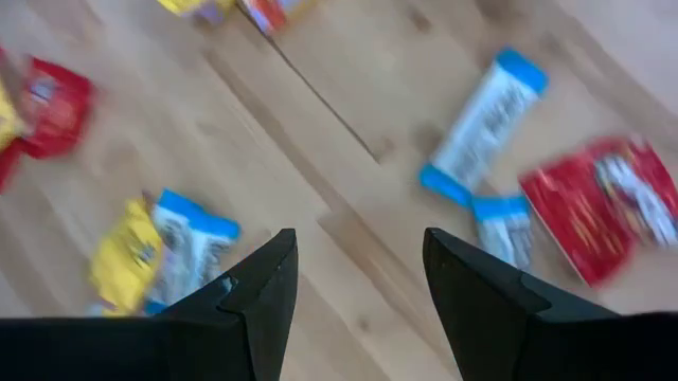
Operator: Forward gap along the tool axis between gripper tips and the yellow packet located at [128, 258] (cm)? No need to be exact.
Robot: 10
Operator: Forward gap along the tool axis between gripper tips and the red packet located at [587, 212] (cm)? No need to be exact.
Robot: 8
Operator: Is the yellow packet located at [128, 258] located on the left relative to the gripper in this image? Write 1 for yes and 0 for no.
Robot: 1
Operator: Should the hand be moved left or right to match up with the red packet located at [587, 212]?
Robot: right
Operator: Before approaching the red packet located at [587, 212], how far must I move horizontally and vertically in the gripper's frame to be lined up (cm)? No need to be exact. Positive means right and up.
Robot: 13, -3
